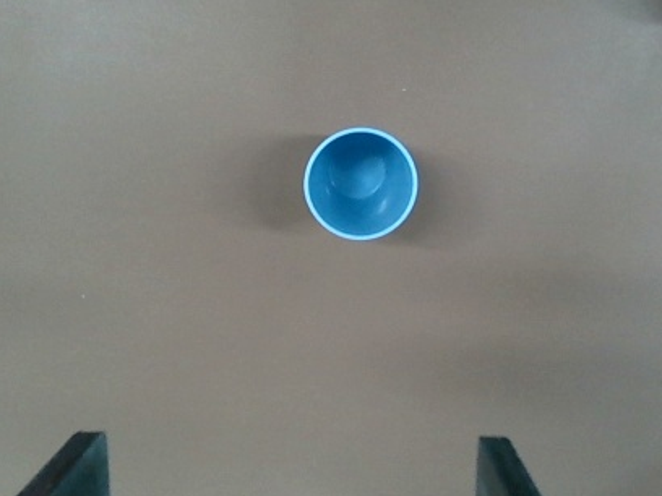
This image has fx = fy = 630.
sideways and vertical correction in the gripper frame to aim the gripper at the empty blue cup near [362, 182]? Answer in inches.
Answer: 1.3 right / 2.0 up
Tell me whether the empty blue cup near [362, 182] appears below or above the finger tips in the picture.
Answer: above
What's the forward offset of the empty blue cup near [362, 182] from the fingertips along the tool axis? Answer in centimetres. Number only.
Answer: 38.4
